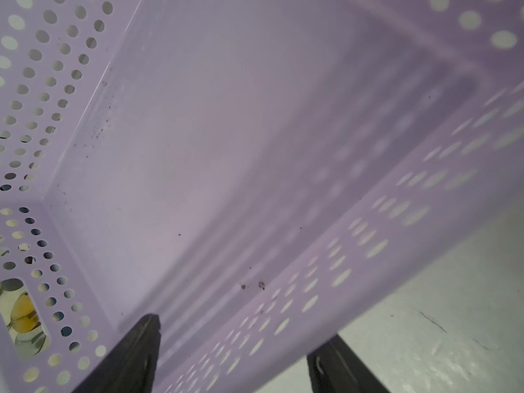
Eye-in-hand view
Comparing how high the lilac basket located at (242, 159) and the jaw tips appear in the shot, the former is higher.
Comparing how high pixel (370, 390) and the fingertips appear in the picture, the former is lower.
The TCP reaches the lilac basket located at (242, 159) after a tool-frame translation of 6 mm to the right, 40 mm up and 93 mm forward.
